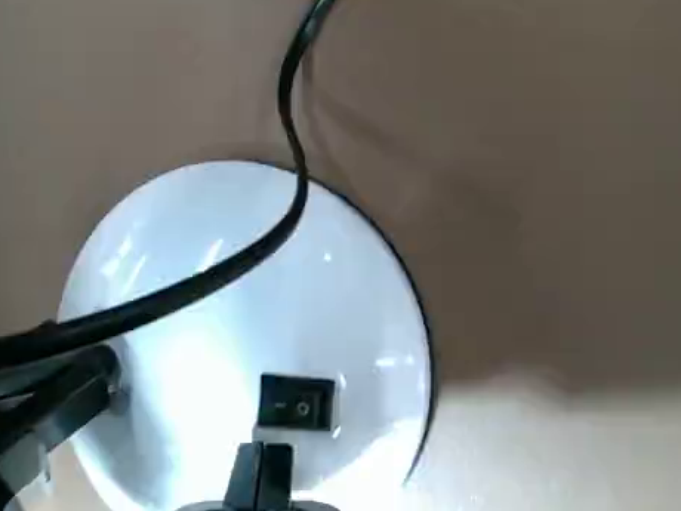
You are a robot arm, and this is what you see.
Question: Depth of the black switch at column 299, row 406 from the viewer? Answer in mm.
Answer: Estimated at 179 millimetres.

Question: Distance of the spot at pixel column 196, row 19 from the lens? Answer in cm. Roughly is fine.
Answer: About 21 centimetres.

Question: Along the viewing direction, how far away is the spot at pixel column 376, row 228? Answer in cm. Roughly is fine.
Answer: That's 19 centimetres.

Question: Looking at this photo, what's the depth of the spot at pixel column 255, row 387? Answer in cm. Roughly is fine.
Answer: Roughly 18 centimetres from the viewpoint.

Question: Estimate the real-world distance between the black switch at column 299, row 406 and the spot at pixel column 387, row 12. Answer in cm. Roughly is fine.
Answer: Looks like 13 centimetres.

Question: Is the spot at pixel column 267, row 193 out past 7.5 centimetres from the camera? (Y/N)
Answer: Y

